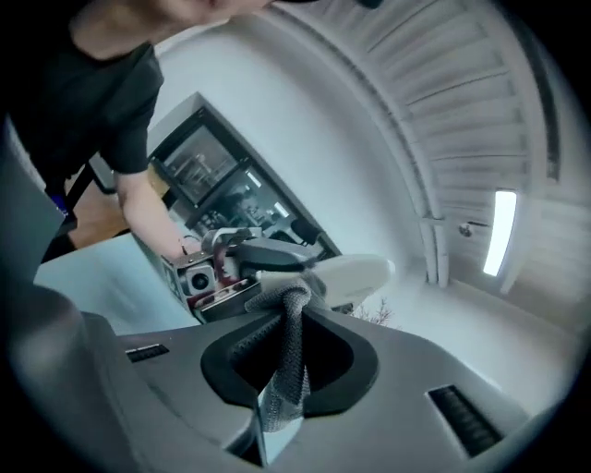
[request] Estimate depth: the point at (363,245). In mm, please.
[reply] 2059 mm
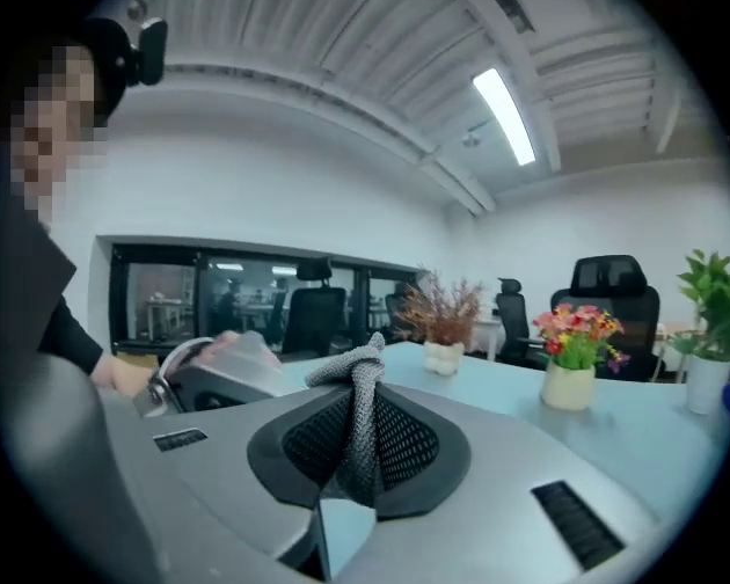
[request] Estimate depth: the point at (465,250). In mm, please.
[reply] 2890 mm
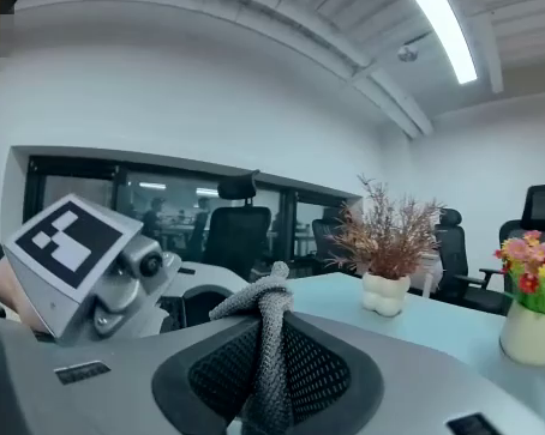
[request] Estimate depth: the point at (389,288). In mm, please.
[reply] 319 mm
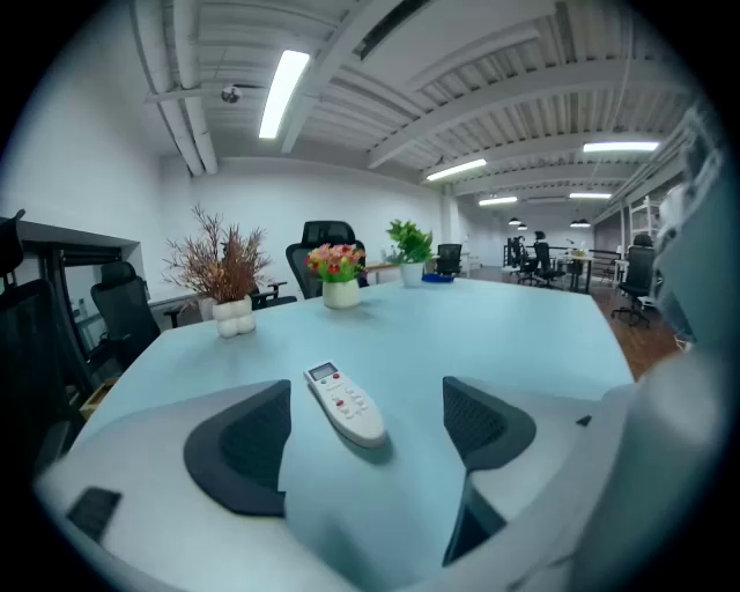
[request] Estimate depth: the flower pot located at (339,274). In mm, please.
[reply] 561 mm
